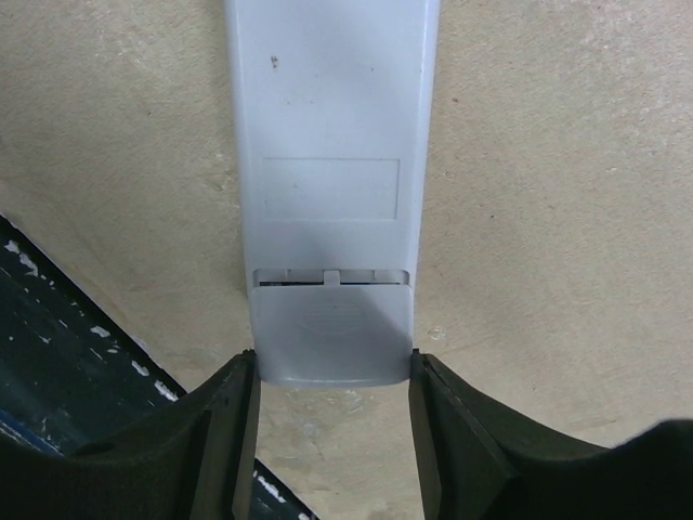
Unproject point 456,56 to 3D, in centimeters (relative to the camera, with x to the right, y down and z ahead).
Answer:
(3.2, -5.8, 13.5)

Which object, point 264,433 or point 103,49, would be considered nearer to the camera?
point 103,49

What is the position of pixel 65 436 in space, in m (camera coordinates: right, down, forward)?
(-0.117, 0.073, 0.192)

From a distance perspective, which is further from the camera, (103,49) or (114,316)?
(114,316)

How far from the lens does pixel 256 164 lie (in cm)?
12.7

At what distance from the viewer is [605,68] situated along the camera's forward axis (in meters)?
0.14

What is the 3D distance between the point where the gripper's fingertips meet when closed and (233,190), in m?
0.06

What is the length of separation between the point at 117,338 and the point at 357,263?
0.10 m

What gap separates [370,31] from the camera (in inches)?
4.54

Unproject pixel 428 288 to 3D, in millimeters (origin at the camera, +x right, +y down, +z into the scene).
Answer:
(29, 10, 168)

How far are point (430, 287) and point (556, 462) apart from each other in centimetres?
12.3

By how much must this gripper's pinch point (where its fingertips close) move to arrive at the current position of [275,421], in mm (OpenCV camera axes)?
(-27, 39, 47)

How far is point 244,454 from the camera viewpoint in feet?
0.35

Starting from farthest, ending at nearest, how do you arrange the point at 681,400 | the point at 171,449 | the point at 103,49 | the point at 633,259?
the point at 681,400
the point at 633,259
the point at 103,49
the point at 171,449

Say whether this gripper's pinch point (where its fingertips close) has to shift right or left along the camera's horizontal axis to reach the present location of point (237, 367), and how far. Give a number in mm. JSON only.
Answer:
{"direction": "left", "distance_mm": 25}

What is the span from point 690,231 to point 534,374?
0.245 feet

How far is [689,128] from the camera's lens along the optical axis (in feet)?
0.48

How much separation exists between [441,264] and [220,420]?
99 mm

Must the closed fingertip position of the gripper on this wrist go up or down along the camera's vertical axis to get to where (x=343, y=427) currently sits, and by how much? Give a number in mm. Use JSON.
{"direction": "down", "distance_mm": 42}

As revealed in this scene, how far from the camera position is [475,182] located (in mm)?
152

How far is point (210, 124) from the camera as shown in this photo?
14.2 cm

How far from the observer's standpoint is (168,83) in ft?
0.45

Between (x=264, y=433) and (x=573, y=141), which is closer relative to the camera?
(x=573, y=141)

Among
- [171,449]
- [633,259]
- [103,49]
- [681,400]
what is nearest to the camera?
[171,449]

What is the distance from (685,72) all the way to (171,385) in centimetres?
20.5

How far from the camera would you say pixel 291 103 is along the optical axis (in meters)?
0.12

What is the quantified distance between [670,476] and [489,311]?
141mm
